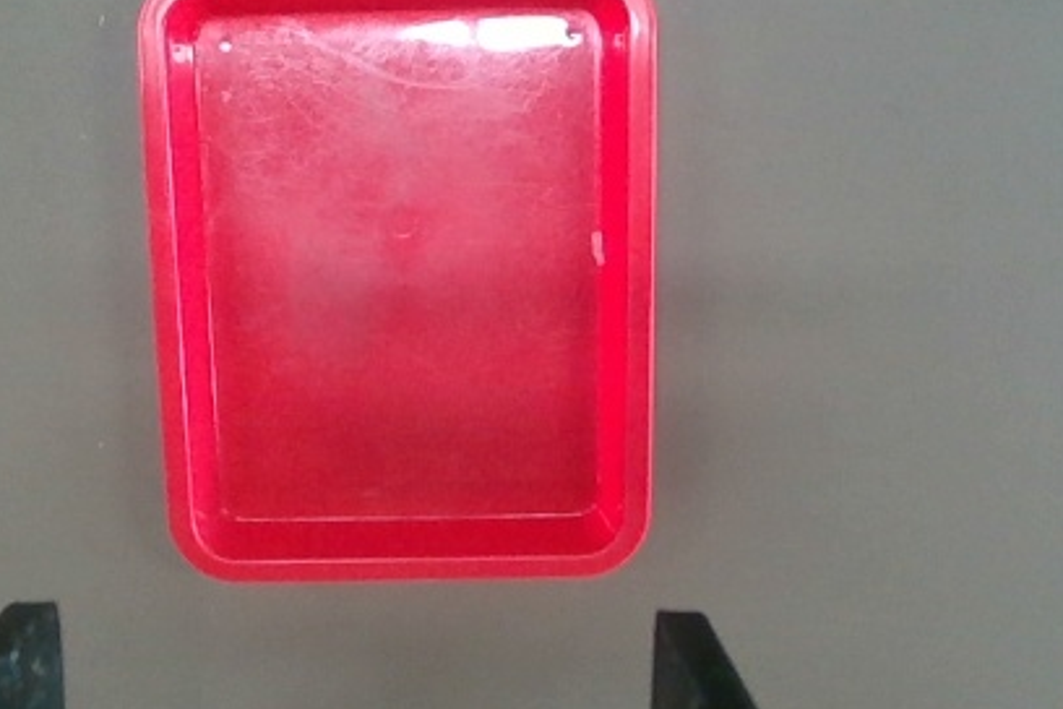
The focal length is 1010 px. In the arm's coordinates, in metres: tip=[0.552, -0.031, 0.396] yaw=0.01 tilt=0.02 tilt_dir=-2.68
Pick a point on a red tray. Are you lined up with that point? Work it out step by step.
Red tray: at (402, 149)
Where the gripper would land: (422, 281)
Error right in the picture ≈ -0.009 m
Error up in the picture ≈ 0.073 m
Picture right, in the arm's axes = (cos(yaw), sin(yaw)) = (cos(0.01), sin(0.01)) = (1.000, 0.010)
Picture up, in the arm's axes = (-sin(yaw), cos(yaw)) = (-0.010, 1.000)
Move = error right · picture right + error up · picture up = -0.009 · (1.000, 0.010) + 0.073 · (-0.010, 1.000) = (-0.010, 0.073) m
New position = tip + move = (0.552, -0.031) + (-0.010, 0.073) = (0.542, 0.042) m
Distance to move = √((-0.010)² + 0.073²) = 0.074 m
Lined up (within 0.02 m)? 0.074 ≥ 0.02, so no
